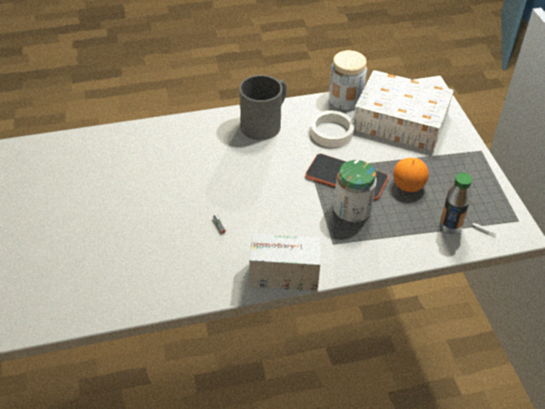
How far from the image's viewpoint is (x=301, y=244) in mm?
1338

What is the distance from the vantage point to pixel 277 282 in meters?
1.352

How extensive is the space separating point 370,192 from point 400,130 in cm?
25.5

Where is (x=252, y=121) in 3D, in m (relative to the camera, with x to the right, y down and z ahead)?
(-0.042, -0.176, 1.604)

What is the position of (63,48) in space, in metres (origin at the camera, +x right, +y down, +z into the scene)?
(-0.874, -0.653, 3.158)

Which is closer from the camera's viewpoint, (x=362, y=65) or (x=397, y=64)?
(x=362, y=65)

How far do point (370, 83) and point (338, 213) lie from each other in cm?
35.7

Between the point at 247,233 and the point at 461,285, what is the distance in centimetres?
110.7

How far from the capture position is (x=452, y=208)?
141.2cm

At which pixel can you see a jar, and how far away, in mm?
(347, 79), 1646 mm

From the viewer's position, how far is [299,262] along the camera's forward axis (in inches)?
51.56

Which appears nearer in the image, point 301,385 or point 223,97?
point 301,385

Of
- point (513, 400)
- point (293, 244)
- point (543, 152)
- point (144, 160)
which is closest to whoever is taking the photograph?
point (293, 244)

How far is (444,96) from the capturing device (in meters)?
1.646

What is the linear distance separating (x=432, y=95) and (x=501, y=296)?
0.764 m

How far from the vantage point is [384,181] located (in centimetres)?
154.4

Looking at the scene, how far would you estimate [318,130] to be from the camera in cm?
162.7

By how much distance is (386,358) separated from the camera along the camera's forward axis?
2.159m

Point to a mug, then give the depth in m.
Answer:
[261, 112], 1.583 m
